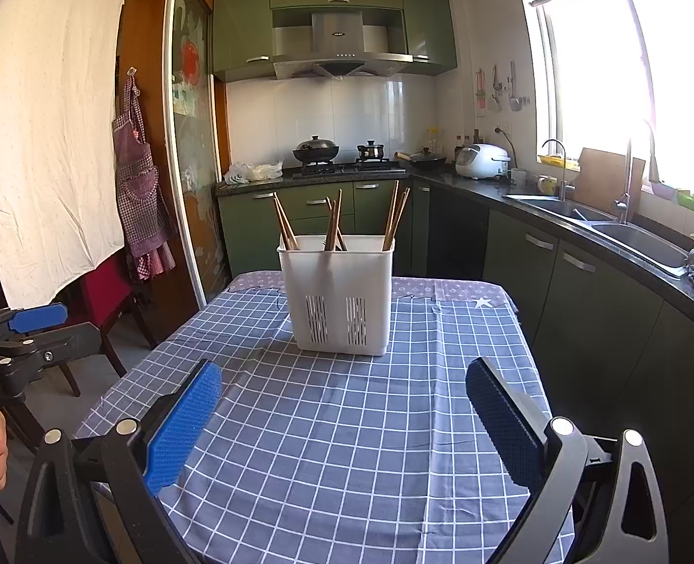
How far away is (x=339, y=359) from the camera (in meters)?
0.411

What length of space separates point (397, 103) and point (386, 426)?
8.048 feet

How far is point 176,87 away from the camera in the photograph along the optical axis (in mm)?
1077

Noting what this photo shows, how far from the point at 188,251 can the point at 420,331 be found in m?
1.202

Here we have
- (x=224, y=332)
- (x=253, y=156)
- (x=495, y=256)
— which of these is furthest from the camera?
(x=253, y=156)

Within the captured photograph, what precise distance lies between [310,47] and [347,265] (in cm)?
229.6

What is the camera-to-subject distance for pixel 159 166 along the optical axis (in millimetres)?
1101

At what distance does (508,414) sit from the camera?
7.7cm

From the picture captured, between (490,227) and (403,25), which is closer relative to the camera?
(490,227)

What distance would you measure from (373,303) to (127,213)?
1.295m

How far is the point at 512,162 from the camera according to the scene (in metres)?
1.545

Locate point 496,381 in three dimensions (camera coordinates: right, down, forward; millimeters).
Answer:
(50, 33, 89)

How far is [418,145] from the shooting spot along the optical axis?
89.72 inches

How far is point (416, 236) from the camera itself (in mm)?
1967

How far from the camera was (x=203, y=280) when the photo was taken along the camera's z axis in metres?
1.484

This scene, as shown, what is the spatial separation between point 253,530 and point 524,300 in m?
1.045

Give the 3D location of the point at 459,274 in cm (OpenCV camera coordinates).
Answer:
(56.6, -3.8, 145.1)

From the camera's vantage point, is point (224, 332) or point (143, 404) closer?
point (143, 404)

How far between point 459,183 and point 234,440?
1510 mm

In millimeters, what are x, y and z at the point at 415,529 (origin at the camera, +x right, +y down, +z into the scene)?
(60, 212, 189)

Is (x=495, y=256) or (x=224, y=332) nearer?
(x=224, y=332)

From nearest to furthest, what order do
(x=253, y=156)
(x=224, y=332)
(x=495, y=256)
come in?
(x=224, y=332) < (x=495, y=256) < (x=253, y=156)

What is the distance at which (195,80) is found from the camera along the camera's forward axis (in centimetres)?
130.8
